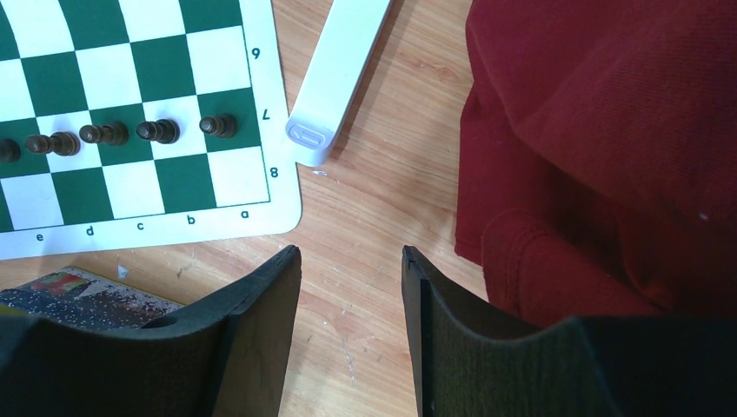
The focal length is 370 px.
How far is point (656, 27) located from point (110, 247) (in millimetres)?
310

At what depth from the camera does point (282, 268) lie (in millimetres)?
116

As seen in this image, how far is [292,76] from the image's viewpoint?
0.23 meters

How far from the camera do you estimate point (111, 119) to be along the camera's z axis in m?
0.24

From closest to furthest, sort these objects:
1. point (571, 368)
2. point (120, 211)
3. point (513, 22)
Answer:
point (571, 368), point (513, 22), point (120, 211)

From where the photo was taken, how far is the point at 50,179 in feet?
0.82

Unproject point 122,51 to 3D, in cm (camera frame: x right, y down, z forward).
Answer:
(-15.4, -9.8, 23.3)

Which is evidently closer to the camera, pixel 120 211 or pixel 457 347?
pixel 457 347

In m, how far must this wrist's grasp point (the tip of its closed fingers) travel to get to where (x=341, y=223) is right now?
0.10

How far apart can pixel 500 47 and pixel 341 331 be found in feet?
0.66

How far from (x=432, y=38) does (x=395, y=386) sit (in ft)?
0.77

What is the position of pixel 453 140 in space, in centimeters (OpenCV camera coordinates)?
(5.5, -4.2, 23.5)

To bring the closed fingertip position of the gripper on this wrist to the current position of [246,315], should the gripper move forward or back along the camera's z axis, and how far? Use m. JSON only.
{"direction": "back", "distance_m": 0.067}

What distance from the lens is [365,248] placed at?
0.25 m

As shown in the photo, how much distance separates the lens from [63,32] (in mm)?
233

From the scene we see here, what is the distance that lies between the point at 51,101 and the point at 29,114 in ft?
0.06

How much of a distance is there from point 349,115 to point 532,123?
12.1 centimetres

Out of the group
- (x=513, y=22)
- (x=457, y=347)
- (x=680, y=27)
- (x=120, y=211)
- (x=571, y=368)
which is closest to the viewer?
(x=571, y=368)

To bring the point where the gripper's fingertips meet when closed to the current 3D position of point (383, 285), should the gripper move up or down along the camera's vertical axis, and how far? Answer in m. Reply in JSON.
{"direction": "down", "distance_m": 0.034}

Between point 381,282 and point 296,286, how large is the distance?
0.12 metres

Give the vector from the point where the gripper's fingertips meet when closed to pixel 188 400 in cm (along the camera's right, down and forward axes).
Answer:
(-2.3, 1.2, -8.9)

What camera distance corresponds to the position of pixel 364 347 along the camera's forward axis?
26.4 centimetres

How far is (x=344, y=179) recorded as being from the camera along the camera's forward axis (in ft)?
0.80

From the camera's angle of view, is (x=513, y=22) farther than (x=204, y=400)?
Yes

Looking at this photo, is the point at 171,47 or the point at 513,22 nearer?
the point at 513,22

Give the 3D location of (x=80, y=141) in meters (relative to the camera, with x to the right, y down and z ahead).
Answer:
(-0.189, -0.043, 0.245)

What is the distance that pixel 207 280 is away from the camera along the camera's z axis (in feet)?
0.85
